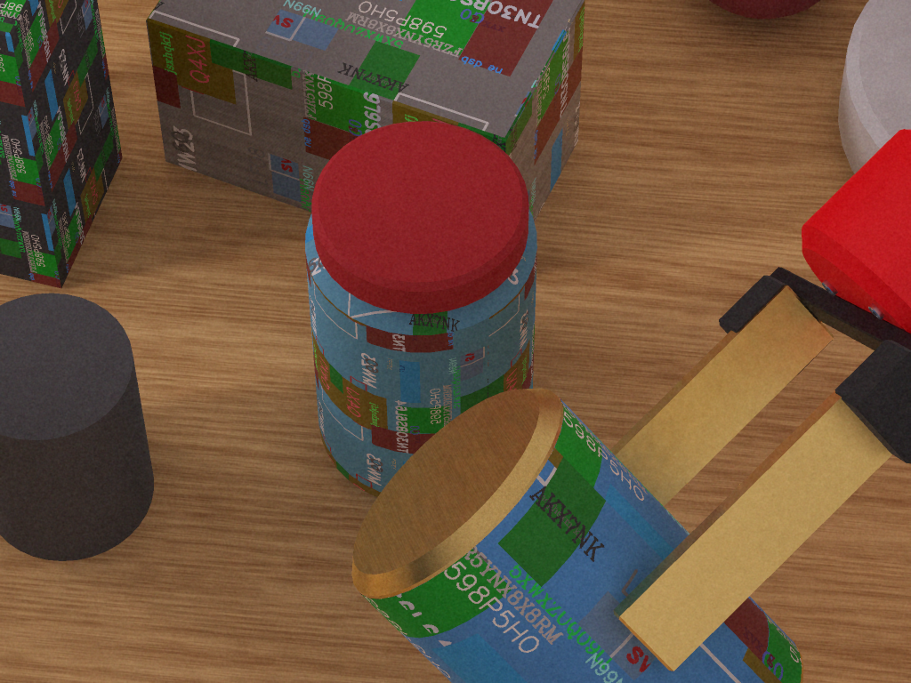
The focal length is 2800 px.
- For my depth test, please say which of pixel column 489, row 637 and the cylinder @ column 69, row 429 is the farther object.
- the cylinder @ column 69, row 429
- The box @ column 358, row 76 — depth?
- 0.926 meters
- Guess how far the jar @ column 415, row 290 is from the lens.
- 0.820 meters
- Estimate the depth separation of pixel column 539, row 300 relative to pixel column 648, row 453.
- 0.172 meters
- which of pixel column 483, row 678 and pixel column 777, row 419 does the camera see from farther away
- pixel column 777, row 419
